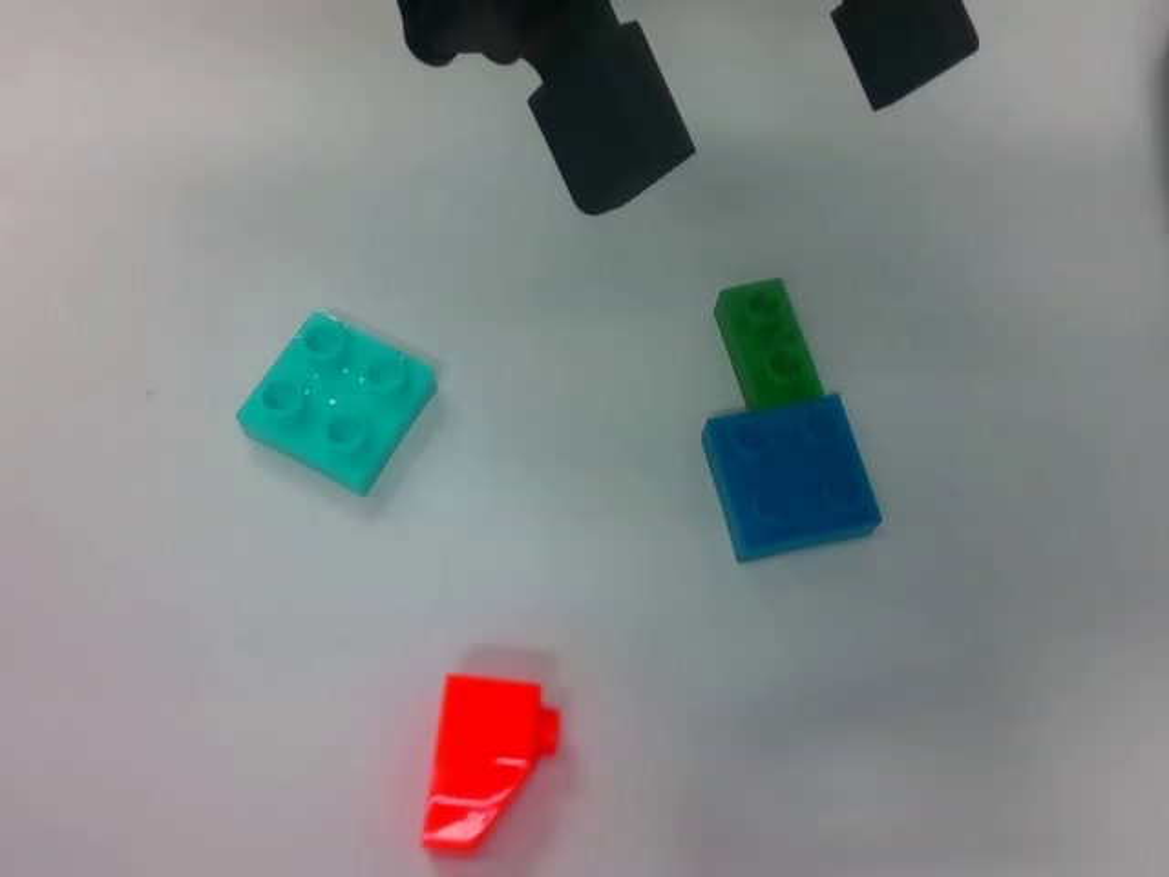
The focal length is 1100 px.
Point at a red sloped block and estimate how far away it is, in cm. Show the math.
Pixel: (497, 729)
Edge pixels: (482, 839), (507, 680)
Size in pixels = sqrt((507 - 482)^2 + (839 - 680)^2) = 161 px
Physical size: about 2.9 cm
Depth = focal length * physical size / size in pixels = 1100 * 2.9 / 161 = 19.8 cm
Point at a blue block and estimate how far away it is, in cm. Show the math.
Pixel: (793, 485)
Edge pixels: (717, 492), (860, 461)
Size in pixels = sqrt((860 - 717)^2 + (492 - 461)^2) = 146 px
Physical size: about 3.2 cm
Depth = focal length * physical size / size in pixels = 1100 * 3.2 / 146 = 24.1 cm
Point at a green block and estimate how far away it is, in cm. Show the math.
Pixel: (764, 342)
Edge pixels: (745, 285), (786, 402)
Size in pixels = sqrt((786 - 745)^2 + (402 - 285)^2) = 124 px
Physical size: about 2.9 cm
Depth = focal length * physical size / size in pixels = 1100 * 2.9 / 124 = 25.7 cm
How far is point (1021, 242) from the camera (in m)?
0.28
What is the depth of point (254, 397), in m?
0.24
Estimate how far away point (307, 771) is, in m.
0.22
